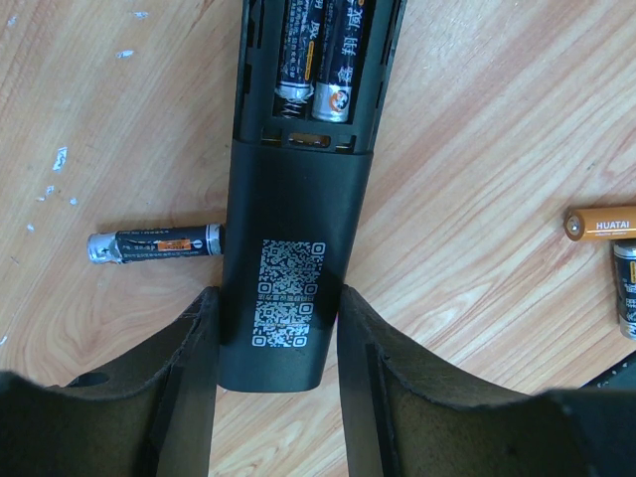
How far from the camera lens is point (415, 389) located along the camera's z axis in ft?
0.22

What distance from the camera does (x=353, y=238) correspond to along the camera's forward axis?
0.437ft

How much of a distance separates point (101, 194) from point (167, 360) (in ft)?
0.24

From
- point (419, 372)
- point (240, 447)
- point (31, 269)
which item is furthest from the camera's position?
point (240, 447)

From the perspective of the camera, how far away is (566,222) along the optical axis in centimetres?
14.7

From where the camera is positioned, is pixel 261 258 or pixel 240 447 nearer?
pixel 261 258

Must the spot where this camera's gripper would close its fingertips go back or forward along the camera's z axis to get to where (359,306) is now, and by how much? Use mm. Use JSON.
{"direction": "back", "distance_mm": 27}

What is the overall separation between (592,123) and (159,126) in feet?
0.42

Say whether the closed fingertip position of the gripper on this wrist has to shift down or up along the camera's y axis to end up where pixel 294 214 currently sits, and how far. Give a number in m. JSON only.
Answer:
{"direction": "up", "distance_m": 0.026}

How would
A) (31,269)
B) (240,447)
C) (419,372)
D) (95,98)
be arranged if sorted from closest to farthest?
(419,372)
(95,98)
(31,269)
(240,447)

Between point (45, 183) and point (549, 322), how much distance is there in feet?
0.60

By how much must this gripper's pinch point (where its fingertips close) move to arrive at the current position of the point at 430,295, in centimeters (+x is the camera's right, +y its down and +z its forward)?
(5.3, 0.2, 0.9)

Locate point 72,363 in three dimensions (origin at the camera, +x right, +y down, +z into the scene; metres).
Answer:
(-0.095, 0.048, 0.158)

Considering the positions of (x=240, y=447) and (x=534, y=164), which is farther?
(x=240, y=447)

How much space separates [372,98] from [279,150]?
0.03m

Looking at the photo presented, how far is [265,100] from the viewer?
0.356ft

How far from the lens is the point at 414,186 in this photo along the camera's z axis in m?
0.14

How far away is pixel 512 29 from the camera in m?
0.12

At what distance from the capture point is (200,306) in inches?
4.57

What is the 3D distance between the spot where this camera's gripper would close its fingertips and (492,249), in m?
0.07

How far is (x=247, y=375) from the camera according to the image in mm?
144

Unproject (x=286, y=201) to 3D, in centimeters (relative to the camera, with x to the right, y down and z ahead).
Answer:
(-0.9, -1.0, 12.1)

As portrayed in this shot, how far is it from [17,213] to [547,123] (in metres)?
0.17

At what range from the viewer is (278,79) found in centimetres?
10.7

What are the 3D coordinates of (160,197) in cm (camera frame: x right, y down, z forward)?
(-5.0, -1.3, 13.1)

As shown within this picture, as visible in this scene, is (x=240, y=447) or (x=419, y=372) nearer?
(x=419, y=372)

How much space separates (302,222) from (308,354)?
4.9 cm
